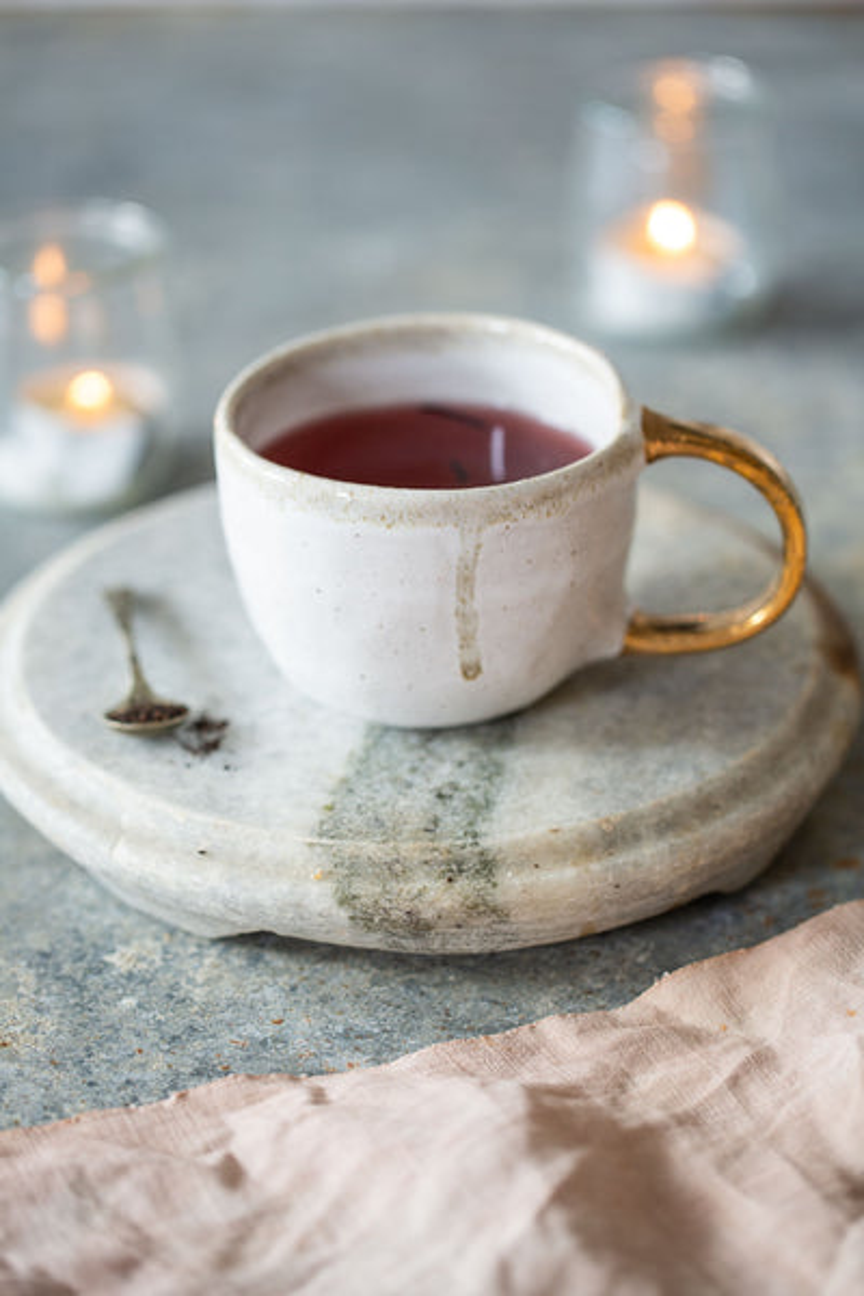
the camera and the red tea in mug near (424, 446) more than 110 cm apart? Format: JSON

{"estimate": false}

Along the viewing direction, how far away is the lit candle near (664, 271)? Use cm. Format: JSON

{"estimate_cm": 65.7}

Measure how far the stoneware mug near (459, 549) and the mug rim near (417, 493) are from each other. Use cm. Format: JSON

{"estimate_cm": 1.3}

Quick one: the glass votive holder near (675, 199) nearer the lens than the stoneware mug near (459, 549)? Format: JSON

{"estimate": false}

If you measured from the camera, would the point at (189, 227) or the point at (430, 897) be closer? Format: JSON

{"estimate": "point at (430, 897)"}

